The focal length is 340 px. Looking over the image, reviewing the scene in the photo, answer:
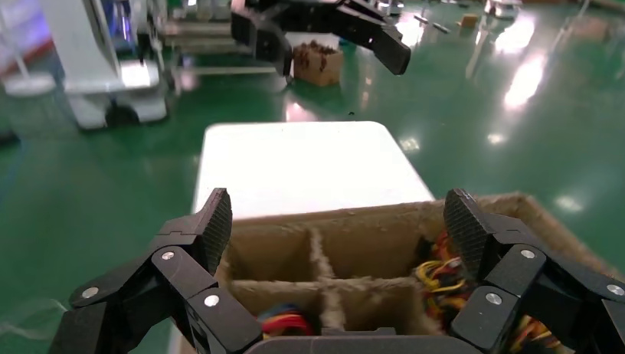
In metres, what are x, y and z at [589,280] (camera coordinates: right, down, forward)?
(0.075, 0.028, 0.089)

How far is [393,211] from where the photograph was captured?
0.401m

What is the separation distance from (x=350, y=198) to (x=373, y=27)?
0.528m

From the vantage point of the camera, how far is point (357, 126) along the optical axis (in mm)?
1086

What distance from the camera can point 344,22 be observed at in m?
0.317

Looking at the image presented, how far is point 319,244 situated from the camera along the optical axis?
1.207 ft

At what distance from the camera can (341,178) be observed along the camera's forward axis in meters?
0.870

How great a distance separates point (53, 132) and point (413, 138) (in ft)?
8.093

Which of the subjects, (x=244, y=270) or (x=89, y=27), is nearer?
(x=244, y=270)

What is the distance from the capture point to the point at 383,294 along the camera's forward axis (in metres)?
0.345

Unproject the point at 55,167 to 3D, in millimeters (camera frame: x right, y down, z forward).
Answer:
(-1502, -56, 1947)

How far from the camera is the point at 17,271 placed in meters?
1.406

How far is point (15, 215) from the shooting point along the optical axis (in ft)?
5.375

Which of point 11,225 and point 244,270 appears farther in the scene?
point 11,225

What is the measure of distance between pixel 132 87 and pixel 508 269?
256.8cm

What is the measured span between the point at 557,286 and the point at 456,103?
3070mm

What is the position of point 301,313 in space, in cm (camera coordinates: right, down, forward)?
(-1.1, 13.5, 32.7)

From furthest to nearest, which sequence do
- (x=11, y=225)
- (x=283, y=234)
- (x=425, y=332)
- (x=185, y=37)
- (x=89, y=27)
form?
(x=185, y=37), (x=89, y=27), (x=11, y=225), (x=283, y=234), (x=425, y=332)

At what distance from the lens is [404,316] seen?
14.17 inches

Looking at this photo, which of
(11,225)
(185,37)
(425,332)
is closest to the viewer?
(425,332)

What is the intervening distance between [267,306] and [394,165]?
0.677m

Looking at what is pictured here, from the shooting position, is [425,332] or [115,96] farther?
[115,96]

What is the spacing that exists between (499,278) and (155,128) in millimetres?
2568
